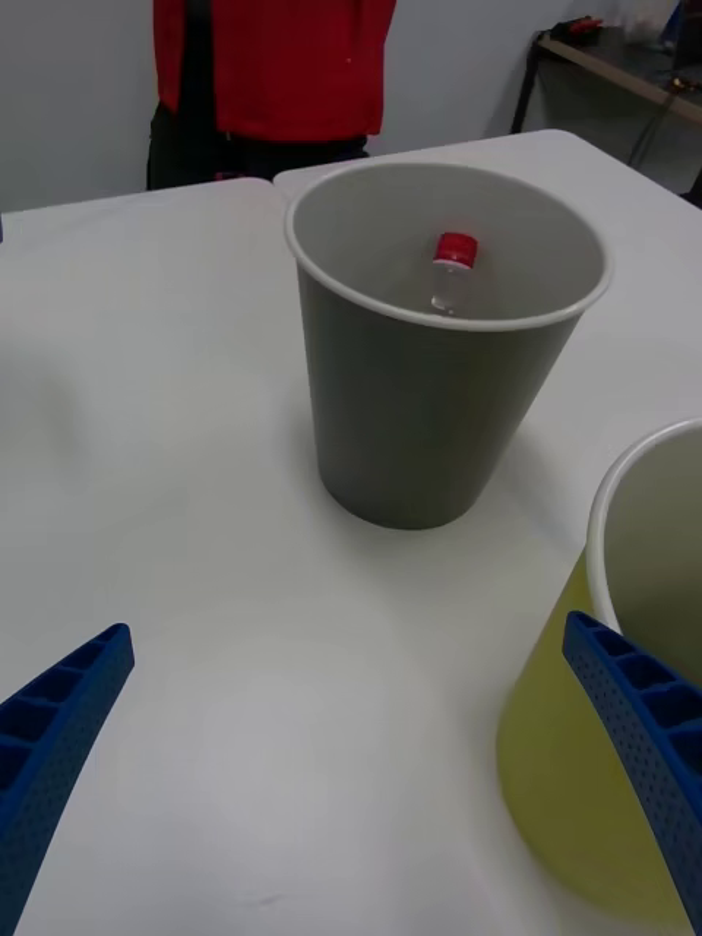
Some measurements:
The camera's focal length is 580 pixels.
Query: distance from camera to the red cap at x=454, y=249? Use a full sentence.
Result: Along the camera's viewing axis, the red cap at x=454, y=249 is 44.2 centimetres out.
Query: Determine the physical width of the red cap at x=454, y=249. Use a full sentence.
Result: The red cap at x=454, y=249 has a width of 3.1 centimetres.
